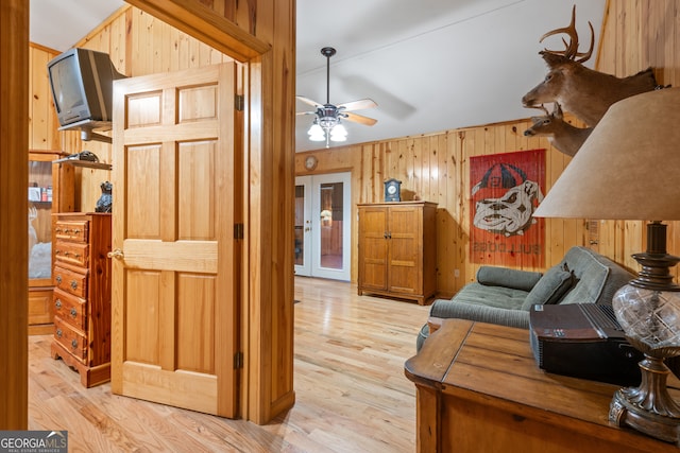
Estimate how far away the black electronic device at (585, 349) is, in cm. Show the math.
Edges: (529, 336), (643, 354)
Actual size ≈ 30.7 cm
Size in pixels = √((643 − 529)² + (354 − 336)²) = 115 px
Focal length ≈ 320 px
Distance = focal length × actual size ÷ size in pixels = 320 × 30.7 ÷ 115 = 85.4 cm
